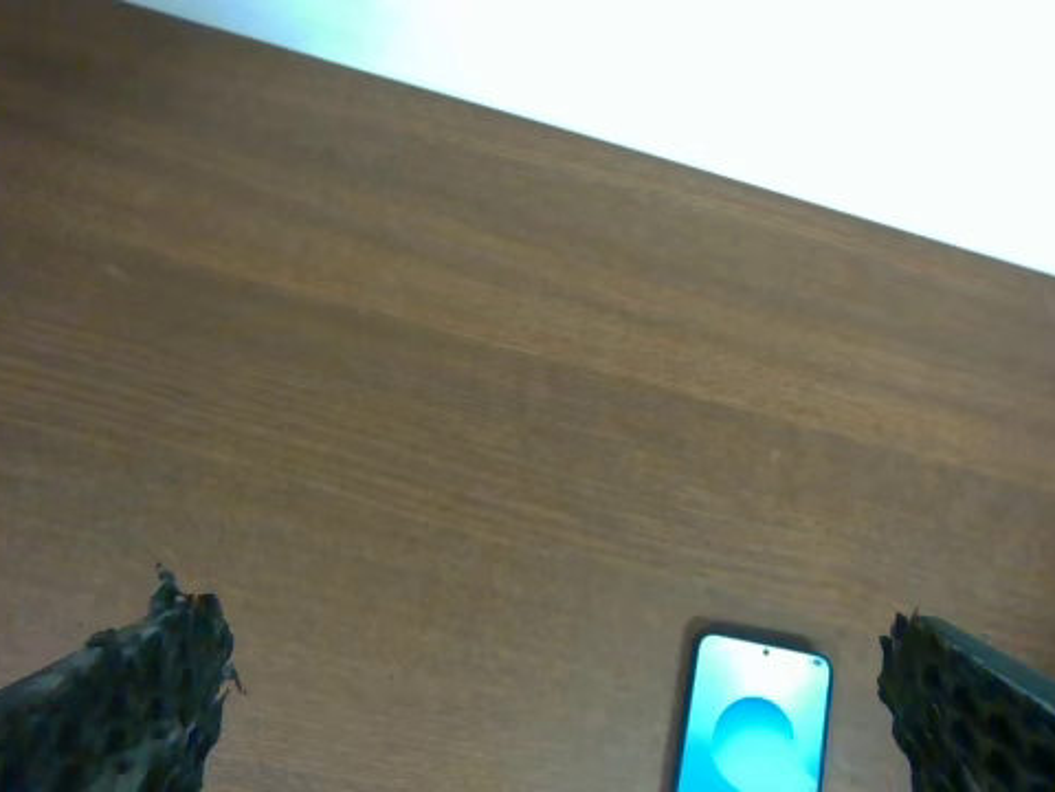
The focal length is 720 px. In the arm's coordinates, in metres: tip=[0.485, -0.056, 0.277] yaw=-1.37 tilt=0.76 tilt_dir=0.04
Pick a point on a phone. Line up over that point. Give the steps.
Phone: at (752, 729)
Where the gripper would land: (484, 620)
Offset right in the image ≈ 0.139 m
Offset up in the image ≈ -0.053 m
Image right, in the arm's axes = (cos(yaw), sin(yaw)) = (cos(-1.37), sin(-1.37)) = (0.199, -0.980)
Image up, in the arm's axes = (-sin(yaw), cos(yaw)) = (0.980, 0.199)
Move = offset right * image right + offset up * image up = 0.139 * (0.199, -0.980) + (-0.053) * (0.980, 0.199) = (-0.024, -0.147) m
Goal = tip + move = (0.485, -0.056) + (-0.024, -0.147) = (0.461, -0.203) m
Length of the move = sqrt((-0.024)^2 + (-0.147)^2) = 0.149 m
Lined up already (within 0.02 m)? 0.149 >= 0.02, so no
